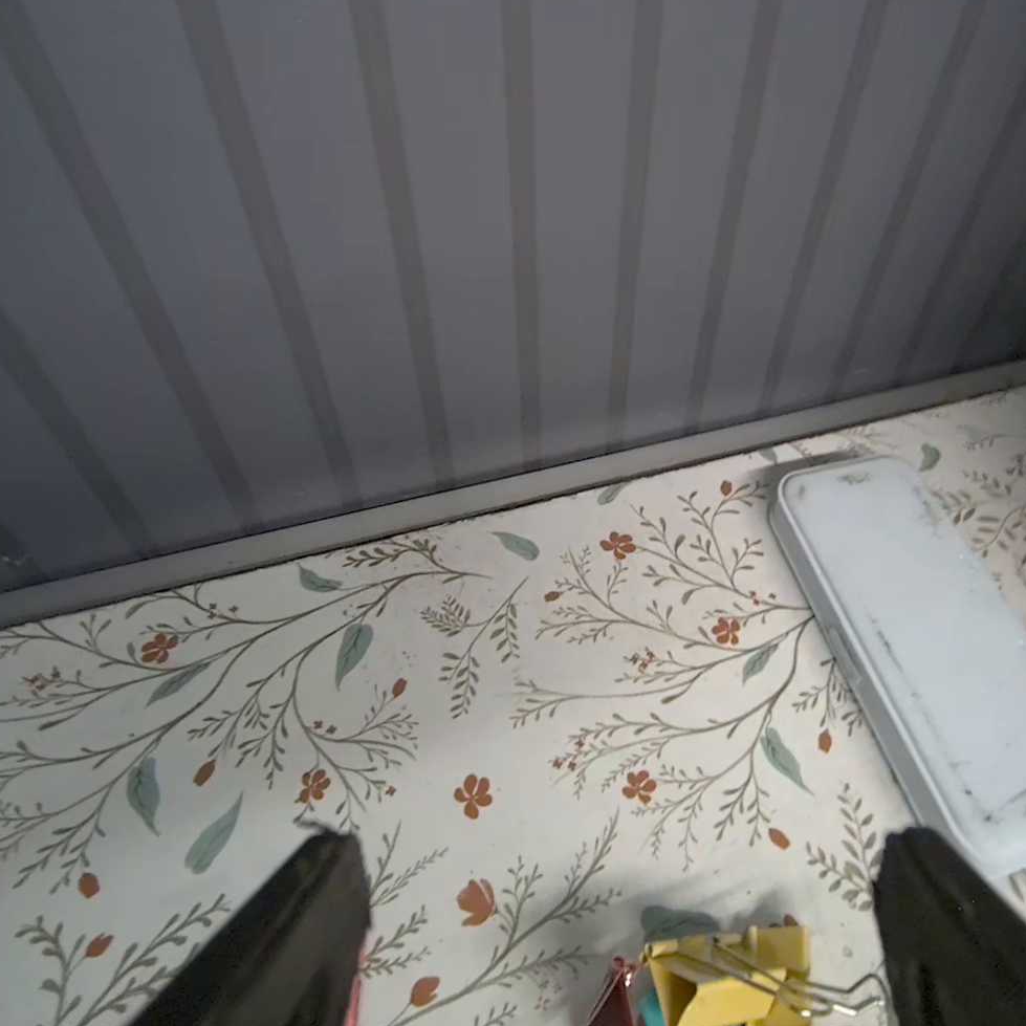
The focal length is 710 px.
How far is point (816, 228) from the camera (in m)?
0.404
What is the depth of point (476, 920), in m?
0.283
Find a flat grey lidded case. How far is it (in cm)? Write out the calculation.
Location: (943, 667)
Edges: (861, 709), (1013, 612)
Size in the image = sqrt((1013 - 861)^2 + (709 - 612)^2) = 180 px
True size: about 9.1 cm
Distance = focal length * true size / size in the image = 710 * 9.1 / 180 = 35.9 cm
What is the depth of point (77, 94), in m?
0.251
